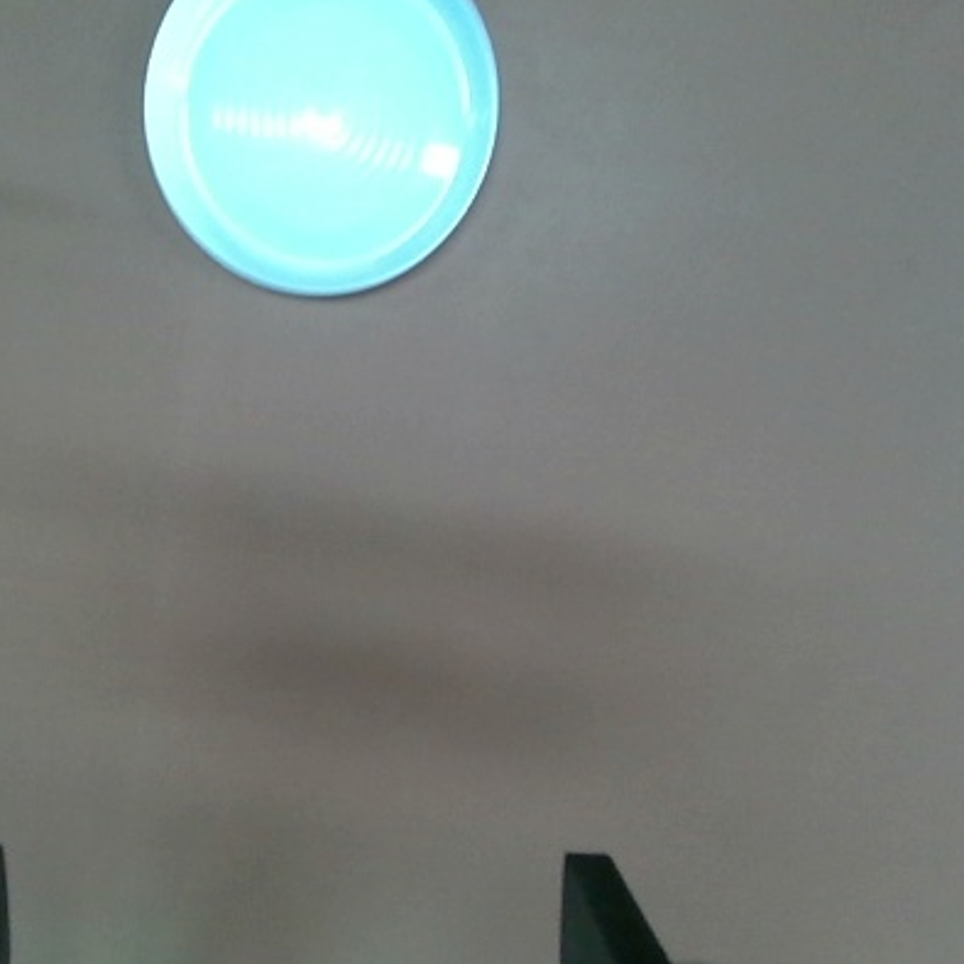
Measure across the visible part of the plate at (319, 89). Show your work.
Actual size ≈ 18.5 cm
Edges: (145, 118), (495, 118)
Size in pixels = 495 - 145 = 350 px
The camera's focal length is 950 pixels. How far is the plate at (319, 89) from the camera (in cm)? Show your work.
Distance = focal length · actual size / size in pixels = 950 · 18.5 / 350 = 50.2 cm
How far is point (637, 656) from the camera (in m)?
0.565
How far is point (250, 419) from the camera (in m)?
0.547
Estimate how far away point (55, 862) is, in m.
0.623
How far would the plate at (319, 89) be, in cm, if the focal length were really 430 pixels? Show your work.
Distance = focal length · actual size / size in pixels = 430 · 18.5 / 350 = 22.7 cm
